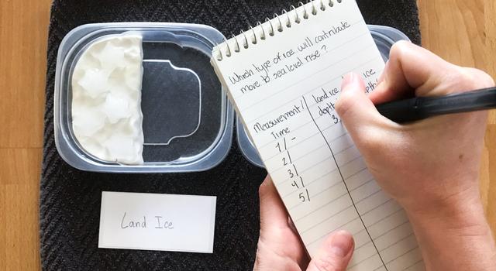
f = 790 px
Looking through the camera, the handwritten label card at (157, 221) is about 63 cm away.
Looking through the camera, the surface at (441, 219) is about 47 cm away.
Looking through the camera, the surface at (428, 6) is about 63 cm away.
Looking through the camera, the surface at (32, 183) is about 64 cm away.
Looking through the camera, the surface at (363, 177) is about 50 cm away.
